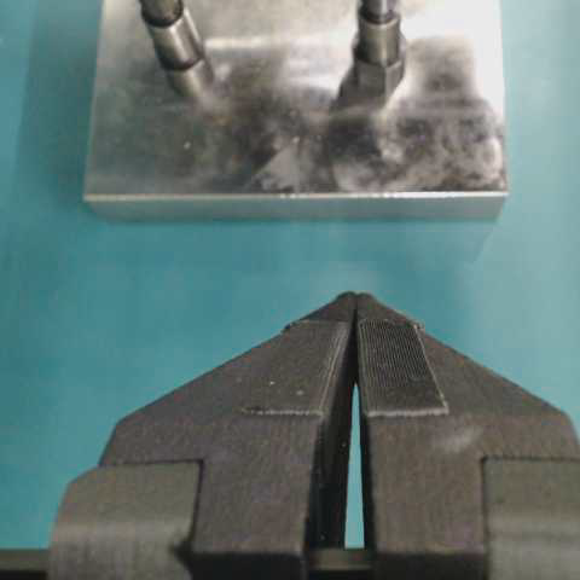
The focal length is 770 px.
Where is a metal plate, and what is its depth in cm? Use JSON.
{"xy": [285, 145], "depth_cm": 27.7}
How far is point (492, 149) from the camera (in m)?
0.275
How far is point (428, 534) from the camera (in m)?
0.071
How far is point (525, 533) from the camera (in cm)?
7.1
